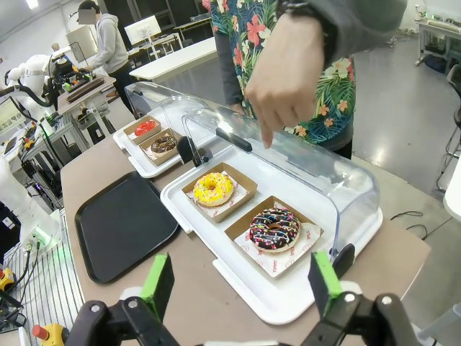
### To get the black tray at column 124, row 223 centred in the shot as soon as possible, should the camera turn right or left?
left

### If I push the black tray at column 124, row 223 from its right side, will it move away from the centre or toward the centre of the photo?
away from the centre

